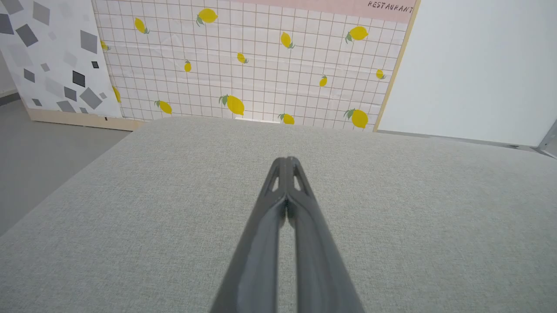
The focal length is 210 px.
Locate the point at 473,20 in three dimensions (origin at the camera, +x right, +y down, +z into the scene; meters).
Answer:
(0.895, -0.587, 0.918)

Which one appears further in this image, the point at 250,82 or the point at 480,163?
the point at 250,82

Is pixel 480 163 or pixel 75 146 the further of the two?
pixel 75 146

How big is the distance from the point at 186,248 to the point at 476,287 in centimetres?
29.8

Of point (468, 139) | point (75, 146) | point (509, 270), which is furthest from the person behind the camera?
point (468, 139)

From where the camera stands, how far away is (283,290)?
18.5cm

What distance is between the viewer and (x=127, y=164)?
328 millimetres

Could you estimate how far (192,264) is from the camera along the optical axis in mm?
202

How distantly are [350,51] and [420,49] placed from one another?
1.380 ft

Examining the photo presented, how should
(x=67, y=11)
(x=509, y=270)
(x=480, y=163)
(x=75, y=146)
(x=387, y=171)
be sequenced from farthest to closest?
(x=75, y=146) > (x=67, y=11) > (x=480, y=163) > (x=387, y=171) > (x=509, y=270)

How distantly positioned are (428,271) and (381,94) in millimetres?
863

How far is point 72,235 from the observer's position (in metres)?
0.219

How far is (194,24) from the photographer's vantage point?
32.17 inches

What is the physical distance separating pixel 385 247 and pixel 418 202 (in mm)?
102

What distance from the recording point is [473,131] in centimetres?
119.9

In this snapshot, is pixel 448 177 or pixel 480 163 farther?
pixel 480 163

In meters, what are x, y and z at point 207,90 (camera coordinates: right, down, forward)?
(-0.314, -0.262, 0.956)

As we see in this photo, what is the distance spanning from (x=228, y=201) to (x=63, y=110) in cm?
131.9

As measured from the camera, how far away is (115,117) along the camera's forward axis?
1.045 m

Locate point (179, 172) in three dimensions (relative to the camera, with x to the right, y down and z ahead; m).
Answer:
(-0.144, 0.035, 0.310)

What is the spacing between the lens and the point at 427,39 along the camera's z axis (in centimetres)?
96.6

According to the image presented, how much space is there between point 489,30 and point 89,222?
5.031 ft

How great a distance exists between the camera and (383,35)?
81.6 cm
